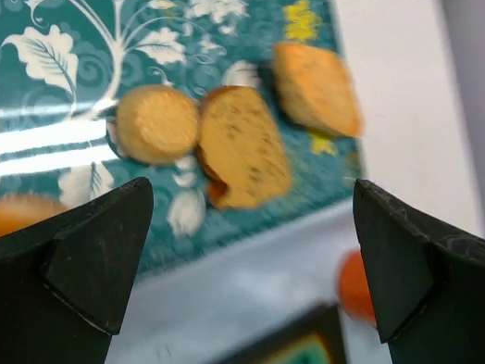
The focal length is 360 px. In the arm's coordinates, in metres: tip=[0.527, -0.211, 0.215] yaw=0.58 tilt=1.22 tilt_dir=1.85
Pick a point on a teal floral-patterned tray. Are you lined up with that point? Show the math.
Teal floral-patterned tray: at (80, 24)
Going straight down, the gripper lands at: (116, 206)
Offset right in the picture ≈ -0.043 m
Offset up in the picture ≈ 0.139 m
Picture right, in the arm's axes = (cos(yaw), sin(yaw)) = (cos(0.58), sin(0.58)) = (0.836, 0.548)
Picture up, in the arm's axes = (-sin(yaw), cos(yaw)) = (-0.548, 0.836)
Move = offset right * picture right + offset up * picture up = -0.043 * (0.836, 0.548) + 0.139 * (-0.548, 0.836) = (-0.112, 0.093) m
Goal = tip + move = (0.527, -0.211) + (-0.112, 0.093) = (0.415, -0.118) m
Distance to move = sqrt((-0.112)^2 + 0.093^2) = 0.146 m
Lined up (within 0.02 m)? 0.146 >= 0.02, so no
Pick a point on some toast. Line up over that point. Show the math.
Toast: at (241, 154)
Going straight down, the gripper lands at: (116, 206)
Offset right in the picture ≈ 0.097 m
Offset up in the picture ≈ 0.050 m
Picture right, in the arm's axes = (cos(yaw), sin(yaw)) = (cos(0.58), sin(0.58)) = (0.836, 0.548)
Picture up, in the arm's axes = (-sin(yaw), cos(yaw)) = (-0.548, 0.836)
Move = offset right * picture right + offset up * picture up = 0.097 * (0.836, 0.548) + 0.050 * (-0.548, 0.836) = (0.054, 0.095) m
Goal = tip + move = (0.527, -0.211) + (0.054, 0.095) = (0.581, -0.116) m
Distance to move = sqrt(0.054^2 + 0.095^2) = 0.109 m
Already lined up (within 0.02 m)? 0.109 >= 0.02, so no
